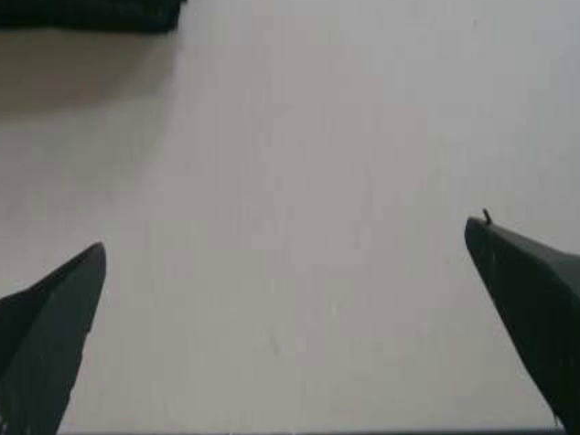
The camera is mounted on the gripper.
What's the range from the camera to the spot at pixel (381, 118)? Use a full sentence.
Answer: The spot at pixel (381, 118) has a depth from the camera of 47.1 centimeters.
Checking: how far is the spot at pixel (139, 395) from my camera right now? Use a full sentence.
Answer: The spot at pixel (139, 395) has a depth from the camera of 53.5 centimeters.
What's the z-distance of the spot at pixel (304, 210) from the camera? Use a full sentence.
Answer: The spot at pixel (304, 210) lies at roughly 49.2 centimeters from the camera.
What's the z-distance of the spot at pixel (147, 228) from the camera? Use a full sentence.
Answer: In camera coordinates, the spot at pixel (147, 228) has a depth of 47.0 centimeters.
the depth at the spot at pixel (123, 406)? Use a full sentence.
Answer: The spot at pixel (123, 406) is at a depth of 53.6 centimeters.
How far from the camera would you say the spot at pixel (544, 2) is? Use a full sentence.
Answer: Along the camera's viewing axis, the spot at pixel (544, 2) is 45.7 centimeters out.
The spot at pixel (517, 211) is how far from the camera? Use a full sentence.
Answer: The camera is separated from the spot at pixel (517, 211) by 52.9 centimeters.
